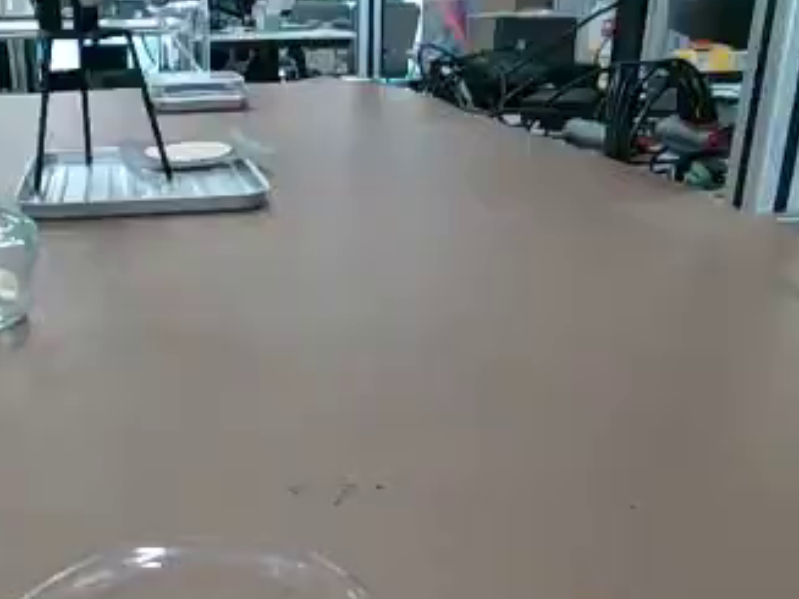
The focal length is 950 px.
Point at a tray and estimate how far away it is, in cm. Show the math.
Location: (81, 189)
Edges: (17, 186), (261, 175)
Apparent size = √((261 − 17)² + (186 − 175)²) = 244 px
True size ≈ 20.3 cm
Distance from the camera = focal length × true size ÷ apparent size = 950 × 20.3 ÷ 244 = 79.0 cm
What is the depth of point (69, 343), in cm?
45.9
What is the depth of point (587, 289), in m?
0.52
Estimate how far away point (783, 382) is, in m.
0.40
